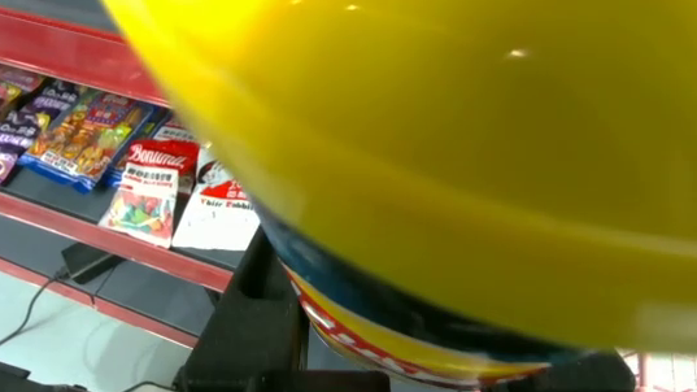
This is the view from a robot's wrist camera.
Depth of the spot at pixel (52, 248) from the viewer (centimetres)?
Somewhere near 105 centimetres.
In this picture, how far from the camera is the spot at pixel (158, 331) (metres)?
I'd estimate 0.99 metres.
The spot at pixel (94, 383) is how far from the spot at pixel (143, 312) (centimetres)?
Just about 24 centimetres.
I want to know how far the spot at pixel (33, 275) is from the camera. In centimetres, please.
That's 103 centimetres.
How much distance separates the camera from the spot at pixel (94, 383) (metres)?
Somewhere near 1.05 metres.
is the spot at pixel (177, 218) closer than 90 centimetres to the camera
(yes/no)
yes
